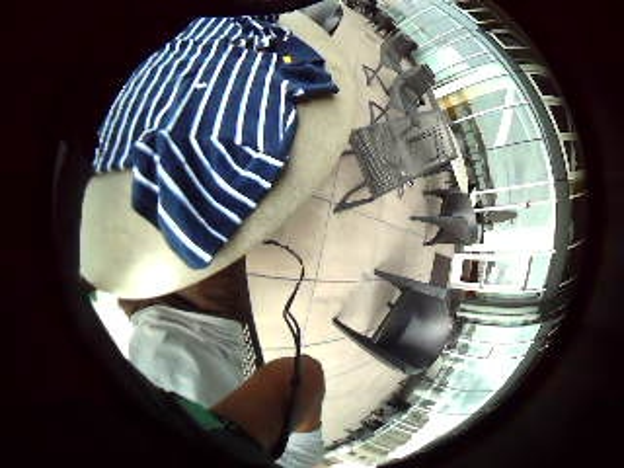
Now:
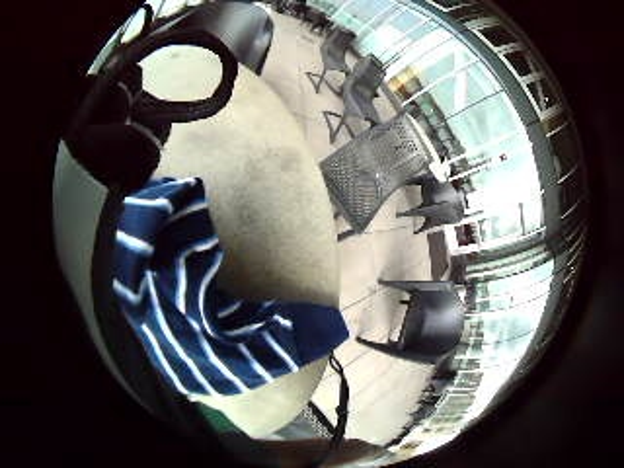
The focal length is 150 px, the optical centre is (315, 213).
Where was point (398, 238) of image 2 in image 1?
[407, 241]
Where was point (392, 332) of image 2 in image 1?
[369, 329]
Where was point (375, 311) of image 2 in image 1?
[361, 299]
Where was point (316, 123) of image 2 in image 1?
[361, 109]
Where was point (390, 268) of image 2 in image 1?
[390, 265]
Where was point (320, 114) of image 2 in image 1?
[366, 102]
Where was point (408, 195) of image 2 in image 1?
[428, 206]
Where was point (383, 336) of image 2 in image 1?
[360, 327]
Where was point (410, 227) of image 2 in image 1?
[421, 235]
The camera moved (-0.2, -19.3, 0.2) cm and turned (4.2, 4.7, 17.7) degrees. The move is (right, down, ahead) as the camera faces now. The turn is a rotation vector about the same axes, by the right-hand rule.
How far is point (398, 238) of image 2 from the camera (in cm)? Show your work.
Same point in image 1: (407, 241)
Lens distortion: too large to triangulate
Estimated depth ≈ 168.4 cm
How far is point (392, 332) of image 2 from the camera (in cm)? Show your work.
Same point in image 1: (369, 329)
Lens distortion: too large to triangulate
Estimated depth ≈ 132.0 cm
